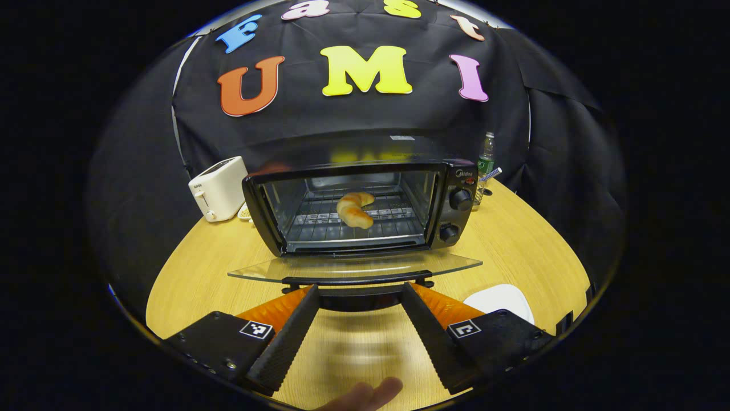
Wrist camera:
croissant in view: yes
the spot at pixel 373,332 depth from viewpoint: 0.19 m
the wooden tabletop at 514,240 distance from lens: 0.29 m
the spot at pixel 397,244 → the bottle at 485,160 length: 0.44 m
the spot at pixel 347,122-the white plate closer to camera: the white plate
